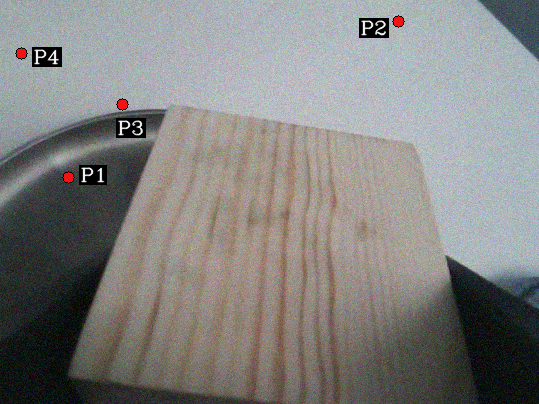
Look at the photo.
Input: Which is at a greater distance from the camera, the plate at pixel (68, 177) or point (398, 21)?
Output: That's point (398, 21).
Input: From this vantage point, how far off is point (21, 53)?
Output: Roughly 0.299 m.
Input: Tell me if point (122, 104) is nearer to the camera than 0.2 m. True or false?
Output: False
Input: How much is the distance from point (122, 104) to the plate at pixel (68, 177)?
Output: That's roughly 0.069 m.
